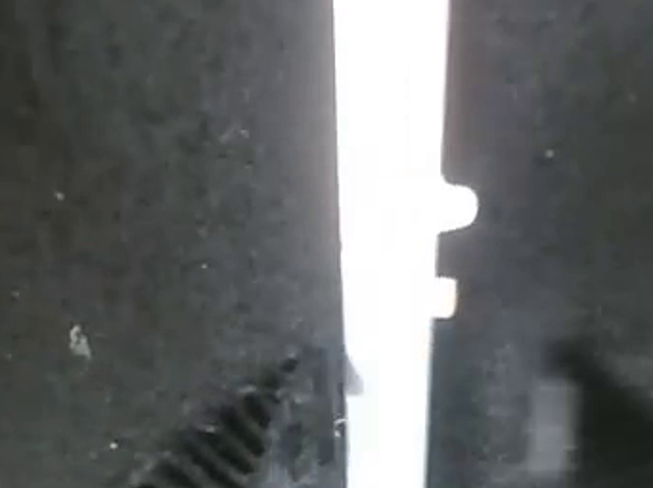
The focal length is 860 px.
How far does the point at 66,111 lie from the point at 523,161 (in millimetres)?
61

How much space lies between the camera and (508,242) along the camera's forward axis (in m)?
0.119

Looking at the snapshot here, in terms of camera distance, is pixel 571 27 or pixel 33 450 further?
pixel 33 450

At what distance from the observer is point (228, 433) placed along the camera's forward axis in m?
0.115

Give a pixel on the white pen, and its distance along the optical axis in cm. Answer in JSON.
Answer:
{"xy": [389, 96], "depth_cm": 10.9}

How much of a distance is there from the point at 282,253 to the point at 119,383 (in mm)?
42

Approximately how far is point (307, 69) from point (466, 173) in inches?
0.97

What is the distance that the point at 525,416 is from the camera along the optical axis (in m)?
0.139

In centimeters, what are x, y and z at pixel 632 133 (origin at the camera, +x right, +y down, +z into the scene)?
(3.9, -1.4, 10.7)

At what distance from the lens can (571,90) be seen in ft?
0.345

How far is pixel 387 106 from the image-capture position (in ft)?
0.361

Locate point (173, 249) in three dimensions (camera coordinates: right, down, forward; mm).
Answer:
(-22, 1, 131)

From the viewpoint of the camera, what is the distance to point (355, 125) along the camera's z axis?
0.370 feet

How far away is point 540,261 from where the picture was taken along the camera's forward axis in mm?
120

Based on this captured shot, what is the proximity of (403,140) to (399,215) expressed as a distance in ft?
0.038

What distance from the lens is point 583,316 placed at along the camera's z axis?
0.124 meters
